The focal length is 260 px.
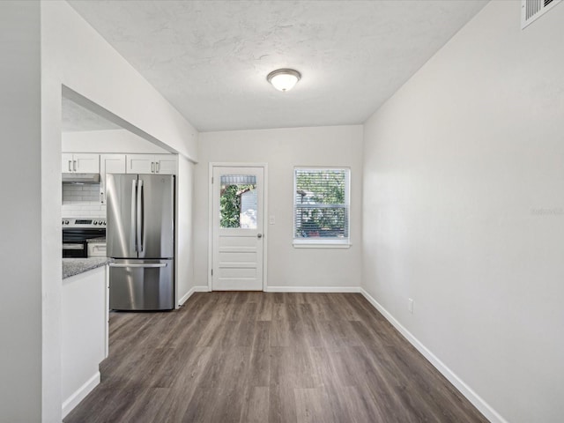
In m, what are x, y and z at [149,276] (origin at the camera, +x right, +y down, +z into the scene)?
(-1.71, 0.83, 3.38)

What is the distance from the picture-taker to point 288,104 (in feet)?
10.8

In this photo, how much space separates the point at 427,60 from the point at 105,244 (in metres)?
4.22

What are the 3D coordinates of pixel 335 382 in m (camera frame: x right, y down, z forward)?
(0.41, 1.31, 2.01)

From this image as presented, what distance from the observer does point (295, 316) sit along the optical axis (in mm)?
3258

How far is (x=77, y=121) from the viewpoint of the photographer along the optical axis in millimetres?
3211

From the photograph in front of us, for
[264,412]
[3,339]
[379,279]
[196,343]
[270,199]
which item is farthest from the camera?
[270,199]

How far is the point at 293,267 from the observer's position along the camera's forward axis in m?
4.22

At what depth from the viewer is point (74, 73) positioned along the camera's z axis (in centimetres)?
159

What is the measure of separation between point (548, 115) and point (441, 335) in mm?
1716

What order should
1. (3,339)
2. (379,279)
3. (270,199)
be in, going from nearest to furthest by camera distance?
1. (3,339)
2. (379,279)
3. (270,199)

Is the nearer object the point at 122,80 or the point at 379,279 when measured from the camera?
the point at 122,80

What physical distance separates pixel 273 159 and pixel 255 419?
3338 mm

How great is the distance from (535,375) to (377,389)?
3.11ft

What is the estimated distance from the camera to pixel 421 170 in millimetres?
2484

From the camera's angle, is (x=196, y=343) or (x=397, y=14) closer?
(x=397, y=14)

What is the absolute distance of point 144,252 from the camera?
3371 mm

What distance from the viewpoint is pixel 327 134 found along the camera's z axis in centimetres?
422

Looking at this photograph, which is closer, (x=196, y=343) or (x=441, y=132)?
(x=441, y=132)

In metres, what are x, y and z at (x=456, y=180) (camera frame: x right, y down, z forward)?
(1.32, -0.24, 1.99)

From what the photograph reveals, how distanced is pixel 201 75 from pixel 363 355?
300 cm

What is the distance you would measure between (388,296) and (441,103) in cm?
218

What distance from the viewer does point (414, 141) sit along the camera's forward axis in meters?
2.62
